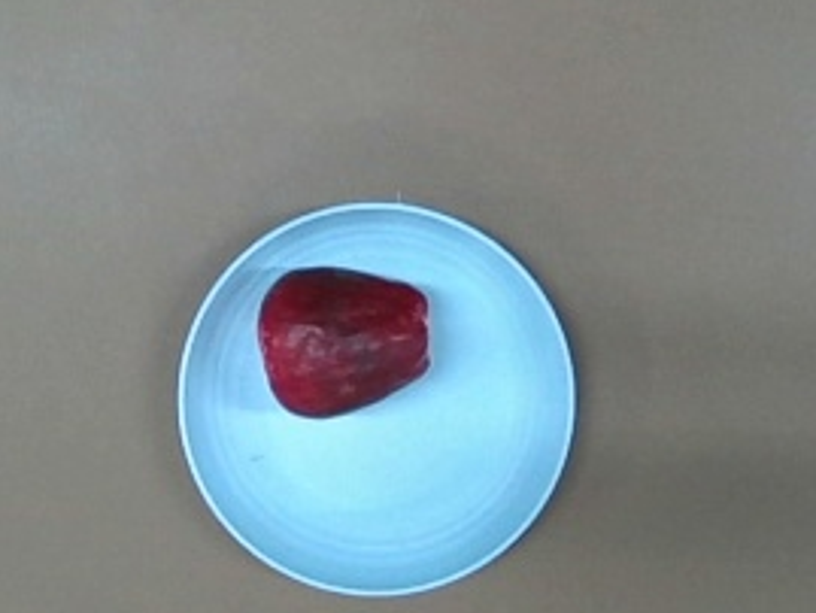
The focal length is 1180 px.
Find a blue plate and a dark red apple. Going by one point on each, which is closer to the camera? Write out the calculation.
Blue plate: pixel (395, 496), depth ≈ 61.0 cm
Dark red apple: pixel (341, 335), depth ≈ 53.1 cm
Comparison: 53.1 < 61.0
Closer to the camera: dark red apple
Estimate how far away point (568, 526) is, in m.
0.62
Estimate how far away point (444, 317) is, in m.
0.61
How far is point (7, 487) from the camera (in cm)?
61.9
